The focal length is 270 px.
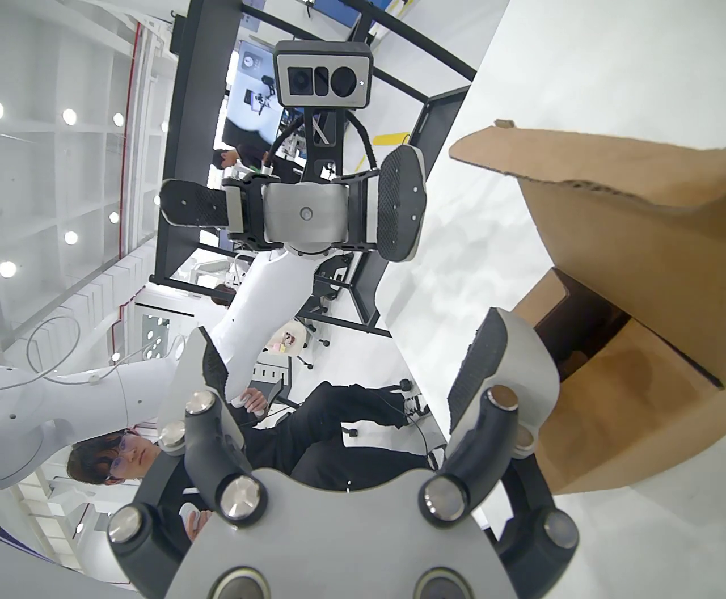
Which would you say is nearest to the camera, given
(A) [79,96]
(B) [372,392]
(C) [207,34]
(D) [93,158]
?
(C) [207,34]

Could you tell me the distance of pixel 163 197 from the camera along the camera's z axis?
0.402ft

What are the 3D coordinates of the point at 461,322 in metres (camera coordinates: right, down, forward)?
(0.116, 0.023, 0.297)

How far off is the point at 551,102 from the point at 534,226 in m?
0.13

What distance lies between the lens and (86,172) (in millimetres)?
3877

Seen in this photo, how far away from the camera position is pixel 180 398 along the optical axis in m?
0.09

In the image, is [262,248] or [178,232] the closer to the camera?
[262,248]

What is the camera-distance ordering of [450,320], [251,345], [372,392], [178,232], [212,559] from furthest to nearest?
1. [372,392]
2. [178,232]
3. [251,345]
4. [450,320]
5. [212,559]

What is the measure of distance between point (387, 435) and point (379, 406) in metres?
0.30

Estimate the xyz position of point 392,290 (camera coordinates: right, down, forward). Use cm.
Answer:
(6.4, -1.7, 45.0)

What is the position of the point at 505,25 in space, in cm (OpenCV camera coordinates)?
(20.1, -36.6, 32.5)

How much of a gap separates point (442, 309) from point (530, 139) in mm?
276

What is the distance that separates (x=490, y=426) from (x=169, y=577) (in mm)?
78

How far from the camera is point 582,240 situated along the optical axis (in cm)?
9.6

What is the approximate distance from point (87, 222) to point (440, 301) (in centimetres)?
584.5

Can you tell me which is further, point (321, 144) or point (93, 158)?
point (93, 158)

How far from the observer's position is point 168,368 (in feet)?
1.25

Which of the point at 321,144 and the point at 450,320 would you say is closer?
the point at 321,144

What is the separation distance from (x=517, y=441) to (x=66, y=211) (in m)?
5.61

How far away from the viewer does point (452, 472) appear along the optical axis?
2.42 inches

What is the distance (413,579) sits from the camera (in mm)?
49

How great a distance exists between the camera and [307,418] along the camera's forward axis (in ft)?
3.10

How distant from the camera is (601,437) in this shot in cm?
10.2
